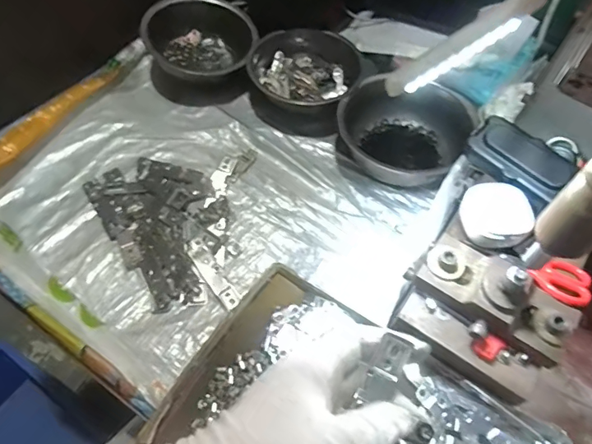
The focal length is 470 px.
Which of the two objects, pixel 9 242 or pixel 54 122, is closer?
pixel 9 242

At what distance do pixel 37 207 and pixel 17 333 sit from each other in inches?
28.69

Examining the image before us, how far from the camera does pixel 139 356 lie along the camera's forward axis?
444mm

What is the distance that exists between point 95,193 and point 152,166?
0.231 feet

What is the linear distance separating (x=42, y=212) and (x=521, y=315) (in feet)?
1.61

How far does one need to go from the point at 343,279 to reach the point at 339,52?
328 millimetres

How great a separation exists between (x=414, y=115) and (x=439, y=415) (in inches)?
15.32

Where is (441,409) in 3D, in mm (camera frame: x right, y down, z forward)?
(114, 146, 366)

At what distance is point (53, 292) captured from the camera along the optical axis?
0.47 meters

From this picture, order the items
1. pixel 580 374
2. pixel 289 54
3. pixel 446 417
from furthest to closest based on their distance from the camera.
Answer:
pixel 289 54 > pixel 580 374 > pixel 446 417

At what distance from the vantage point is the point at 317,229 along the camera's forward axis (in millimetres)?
533

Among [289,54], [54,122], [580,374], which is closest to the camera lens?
[580,374]

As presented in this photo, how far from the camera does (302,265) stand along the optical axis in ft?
1.66

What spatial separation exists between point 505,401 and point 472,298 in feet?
0.28

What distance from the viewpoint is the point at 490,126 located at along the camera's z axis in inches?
17.60

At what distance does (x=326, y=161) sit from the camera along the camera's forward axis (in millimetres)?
584

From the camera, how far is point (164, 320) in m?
0.47

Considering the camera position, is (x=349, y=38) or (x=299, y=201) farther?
(x=349, y=38)

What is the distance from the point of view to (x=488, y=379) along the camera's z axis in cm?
35.7

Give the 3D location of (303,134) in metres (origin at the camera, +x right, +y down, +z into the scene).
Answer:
(0.010, -0.112, 0.601)

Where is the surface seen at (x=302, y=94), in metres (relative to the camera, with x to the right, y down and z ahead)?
(0.009, -0.168, 0.613)

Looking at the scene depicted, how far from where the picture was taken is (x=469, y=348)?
36.2 cm

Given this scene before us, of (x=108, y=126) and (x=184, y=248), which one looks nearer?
(x=184, y=248)
